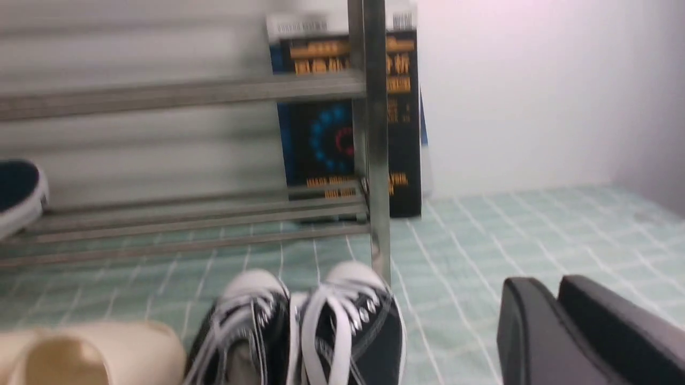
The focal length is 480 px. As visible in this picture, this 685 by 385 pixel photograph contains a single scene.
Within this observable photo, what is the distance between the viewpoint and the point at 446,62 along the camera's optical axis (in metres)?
0.773

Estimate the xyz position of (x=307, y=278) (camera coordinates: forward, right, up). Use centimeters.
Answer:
(61.6, -4.5, -10.4)

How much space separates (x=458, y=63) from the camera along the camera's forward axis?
776 millimetres

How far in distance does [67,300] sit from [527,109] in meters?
0.743

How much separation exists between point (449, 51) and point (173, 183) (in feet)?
1.602

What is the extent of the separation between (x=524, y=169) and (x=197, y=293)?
58.1cm

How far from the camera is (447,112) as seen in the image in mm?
802

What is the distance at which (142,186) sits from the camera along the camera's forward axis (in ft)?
2.557

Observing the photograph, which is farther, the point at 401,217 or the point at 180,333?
the point at 401,217

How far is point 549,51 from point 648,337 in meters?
0.791

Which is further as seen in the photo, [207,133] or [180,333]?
[207,133]

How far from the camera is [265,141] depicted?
2.533 ft

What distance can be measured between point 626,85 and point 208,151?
0.699 meters

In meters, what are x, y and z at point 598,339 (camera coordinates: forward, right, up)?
(0.095, 0.050, -0.028)

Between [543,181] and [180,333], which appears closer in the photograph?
[180,333]

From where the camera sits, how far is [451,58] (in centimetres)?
77.2

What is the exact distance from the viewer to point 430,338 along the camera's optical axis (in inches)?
18.85

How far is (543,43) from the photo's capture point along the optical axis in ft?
2.558

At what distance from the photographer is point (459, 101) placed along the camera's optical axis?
2.622 feet

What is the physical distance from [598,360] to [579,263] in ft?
1.825

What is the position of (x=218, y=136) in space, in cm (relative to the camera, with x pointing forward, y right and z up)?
(76.3, -19.5, 9.5)
